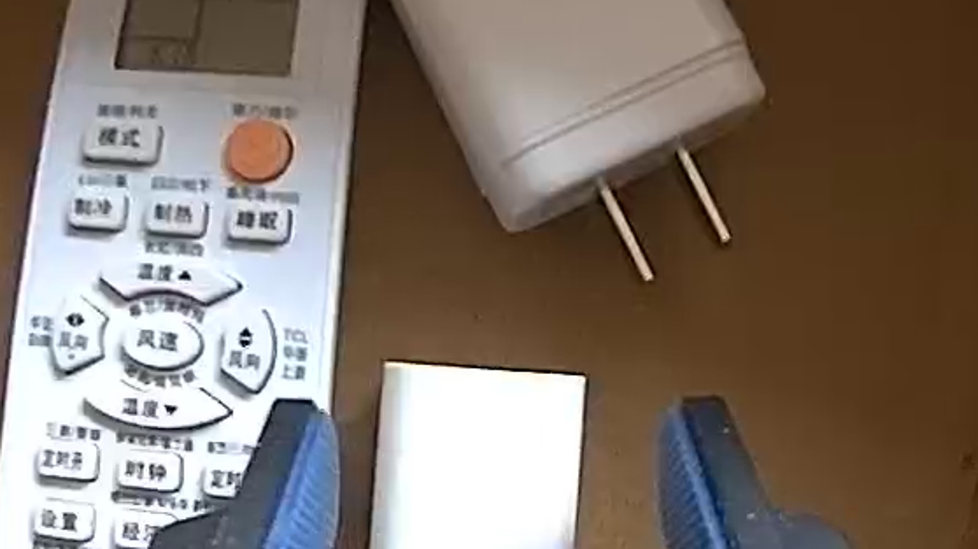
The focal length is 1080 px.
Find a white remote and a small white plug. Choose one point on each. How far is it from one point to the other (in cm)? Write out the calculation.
White remote: at (174, 234), depth ≈ 14.5 cm
Small white plug: at (475, 479), depth ≈ 13.6 cm
Gap in the image plane ≈ 5.2 cm
Depth gap = 14.5 − 13.6 = 0.9 cm
Straight-line distance = √(gap in the image plane² + depth gap²) = √(5.2² + 0.9²) = 5.3 cm
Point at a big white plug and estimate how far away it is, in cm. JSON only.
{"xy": [568, 32], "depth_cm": 14.7}
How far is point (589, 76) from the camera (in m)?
0.15
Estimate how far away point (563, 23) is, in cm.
14.7
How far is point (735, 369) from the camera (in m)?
0.17
